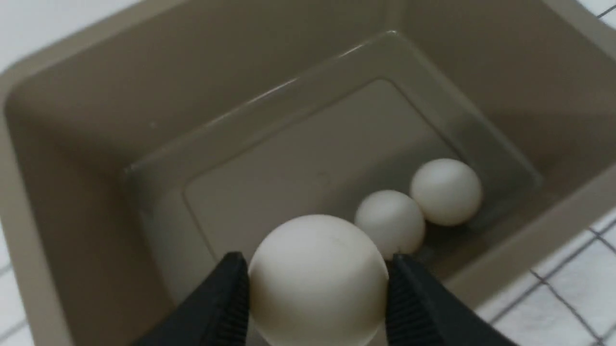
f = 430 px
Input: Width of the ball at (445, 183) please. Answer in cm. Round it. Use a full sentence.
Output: The ball at (445, 183) measures 4 cm across.
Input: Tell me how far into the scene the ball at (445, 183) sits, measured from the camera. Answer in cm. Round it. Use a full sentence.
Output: The ball at (445, 183) appears at a camera distance of 25 cm.
